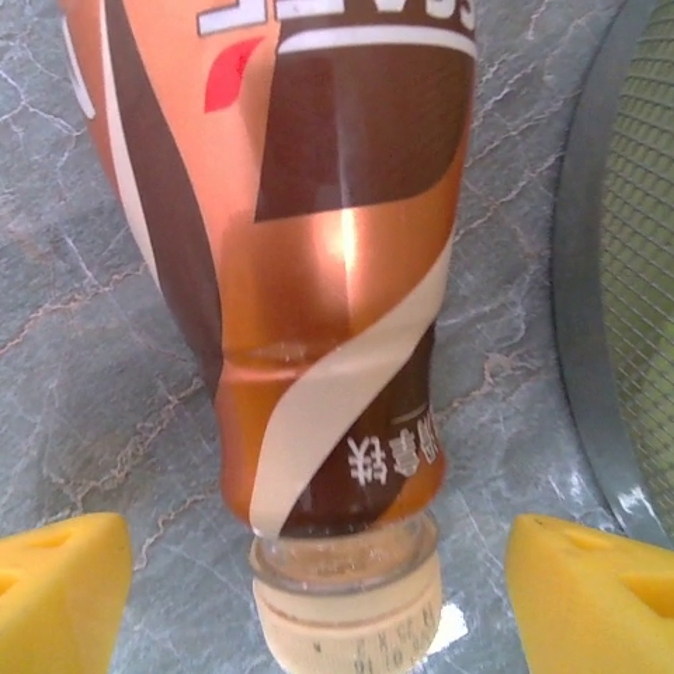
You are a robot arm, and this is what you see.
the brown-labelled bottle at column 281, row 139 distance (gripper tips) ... 66 millimeters
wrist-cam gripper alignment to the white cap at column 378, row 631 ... Right 9 millimeters, down 4 millimeters
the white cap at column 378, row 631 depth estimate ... 82 millimeters
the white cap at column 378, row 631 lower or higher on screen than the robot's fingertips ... Lower
